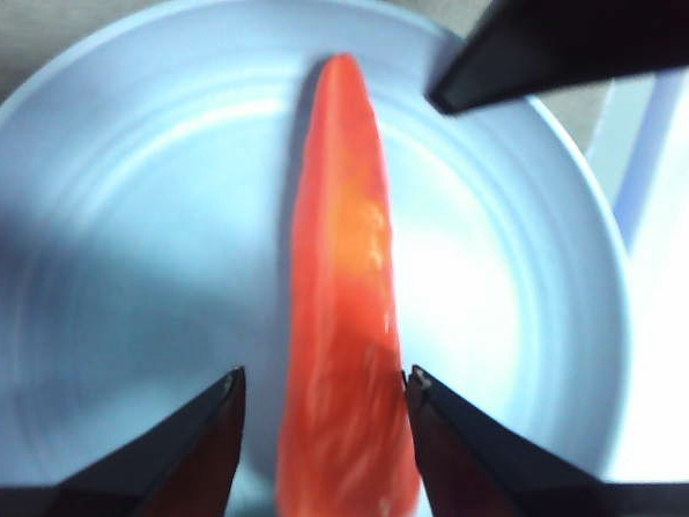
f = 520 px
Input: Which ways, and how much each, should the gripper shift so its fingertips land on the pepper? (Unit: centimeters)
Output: 0.6 right, 2.8 down and 0.2 back
